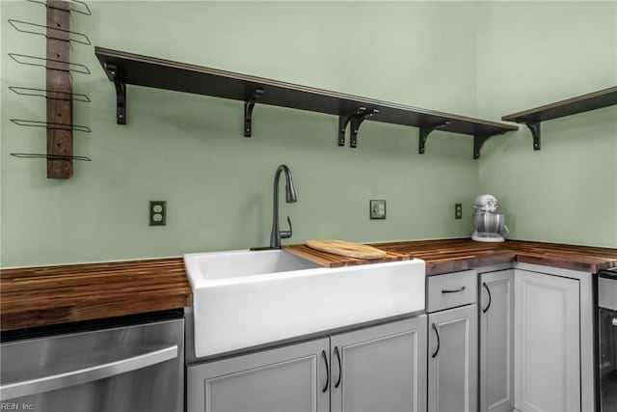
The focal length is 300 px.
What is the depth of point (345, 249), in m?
1.205
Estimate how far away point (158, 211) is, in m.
1.271
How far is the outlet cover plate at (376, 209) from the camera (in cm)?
177.1
